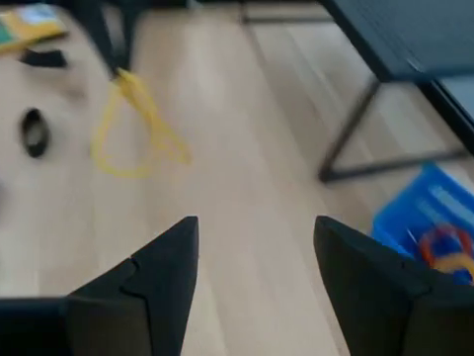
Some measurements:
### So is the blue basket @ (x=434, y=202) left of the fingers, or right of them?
Right.

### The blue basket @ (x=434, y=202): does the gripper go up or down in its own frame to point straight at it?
Down.

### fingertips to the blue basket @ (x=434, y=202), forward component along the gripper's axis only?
21.2 cm.

